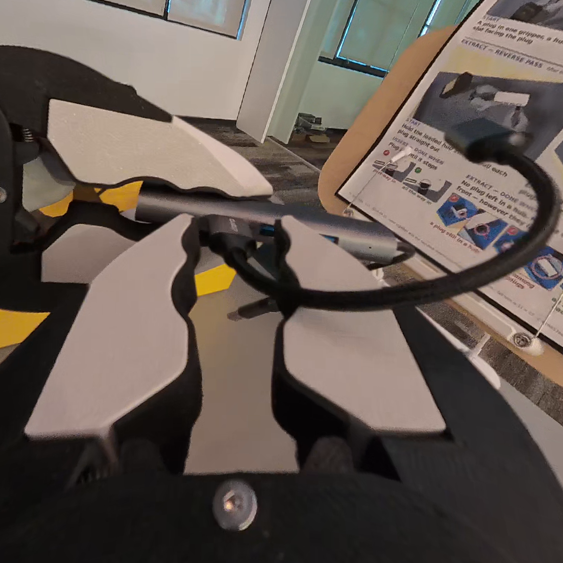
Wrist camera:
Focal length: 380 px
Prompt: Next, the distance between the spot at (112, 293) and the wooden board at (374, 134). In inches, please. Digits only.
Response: 16.2

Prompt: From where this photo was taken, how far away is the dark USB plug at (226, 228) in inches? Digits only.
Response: 5.5

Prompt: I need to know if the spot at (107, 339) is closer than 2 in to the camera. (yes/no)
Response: No

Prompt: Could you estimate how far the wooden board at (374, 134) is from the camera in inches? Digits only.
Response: 17.0

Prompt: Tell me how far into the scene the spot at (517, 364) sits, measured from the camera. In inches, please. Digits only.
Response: 77.3

